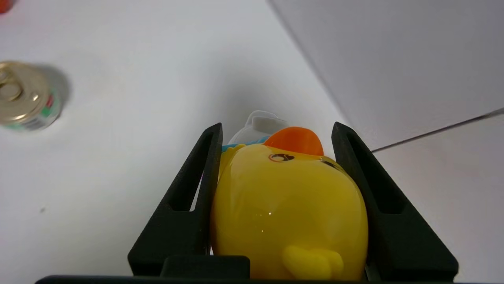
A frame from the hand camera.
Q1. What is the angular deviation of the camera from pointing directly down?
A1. ~21°

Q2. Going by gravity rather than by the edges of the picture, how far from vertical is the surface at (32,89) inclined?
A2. ~85°

